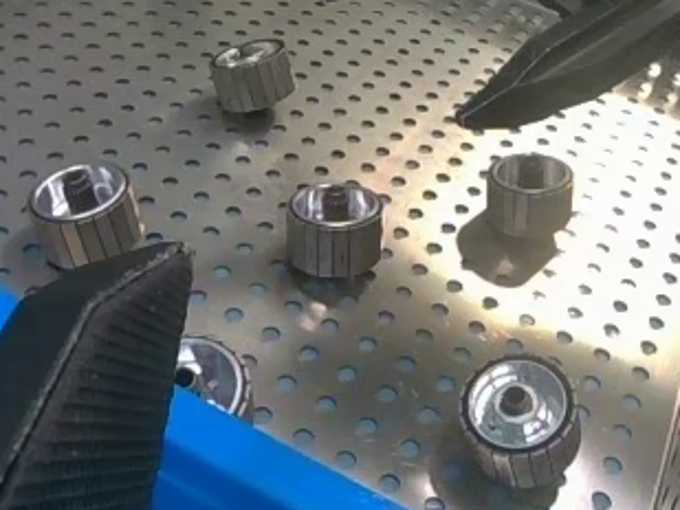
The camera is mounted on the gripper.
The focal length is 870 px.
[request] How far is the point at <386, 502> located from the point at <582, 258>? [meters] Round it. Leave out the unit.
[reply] 0.19
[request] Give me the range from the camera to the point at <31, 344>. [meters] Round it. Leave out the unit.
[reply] 0.08
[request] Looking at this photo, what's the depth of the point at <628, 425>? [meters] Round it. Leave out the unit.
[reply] 0.28
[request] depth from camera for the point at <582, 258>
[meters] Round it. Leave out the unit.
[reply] 0.34
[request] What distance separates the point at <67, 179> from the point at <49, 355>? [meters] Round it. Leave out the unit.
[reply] 0.24
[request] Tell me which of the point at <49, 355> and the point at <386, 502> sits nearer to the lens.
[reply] point at <49, 355>
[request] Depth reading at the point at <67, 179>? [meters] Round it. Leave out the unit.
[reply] 0.30
